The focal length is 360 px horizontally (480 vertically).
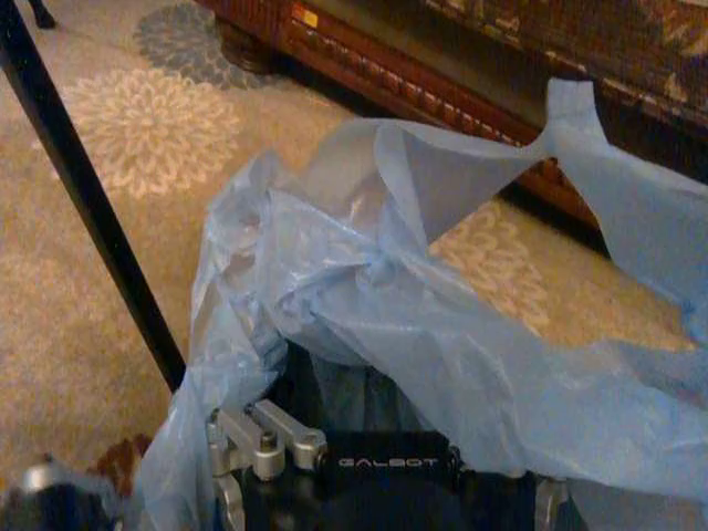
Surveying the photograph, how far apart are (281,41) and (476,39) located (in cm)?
39.2

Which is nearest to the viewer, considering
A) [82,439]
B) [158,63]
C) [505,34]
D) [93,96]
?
[82,439]

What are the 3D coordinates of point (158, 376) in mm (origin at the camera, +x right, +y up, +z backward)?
(-237, -92, -425)

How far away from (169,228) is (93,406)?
0.22 meters

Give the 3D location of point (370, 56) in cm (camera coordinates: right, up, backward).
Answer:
(2.4, 31.9, -70.5)

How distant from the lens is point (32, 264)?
0.45 meters

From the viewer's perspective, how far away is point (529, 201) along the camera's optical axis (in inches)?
32.31

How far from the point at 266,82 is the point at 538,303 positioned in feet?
2.24

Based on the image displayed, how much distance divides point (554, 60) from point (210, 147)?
0.58m

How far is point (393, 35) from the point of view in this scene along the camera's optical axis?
681 millimetres

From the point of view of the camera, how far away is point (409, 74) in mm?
697

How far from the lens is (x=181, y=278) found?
19.87 inches

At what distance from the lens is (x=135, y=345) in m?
0.44

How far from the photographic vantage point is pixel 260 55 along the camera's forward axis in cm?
83.8

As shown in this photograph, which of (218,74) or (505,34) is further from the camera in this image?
(218,74)

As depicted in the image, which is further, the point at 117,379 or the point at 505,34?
the point at 505,34

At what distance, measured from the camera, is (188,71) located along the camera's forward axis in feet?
2.58

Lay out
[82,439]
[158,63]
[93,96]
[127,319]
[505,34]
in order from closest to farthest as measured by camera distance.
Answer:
1. [82,439]
2. [127,319]
3. [505,34]
4. [93,96]
5. [158,63]

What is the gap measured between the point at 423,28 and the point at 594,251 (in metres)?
0.51

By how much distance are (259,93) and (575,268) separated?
2.396 ft

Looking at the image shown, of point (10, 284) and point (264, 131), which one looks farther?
point (264, 131)

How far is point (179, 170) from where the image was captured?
24.18 inches

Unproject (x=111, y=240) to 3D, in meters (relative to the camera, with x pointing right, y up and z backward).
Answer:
(-0.186, 0.018, -0.268)
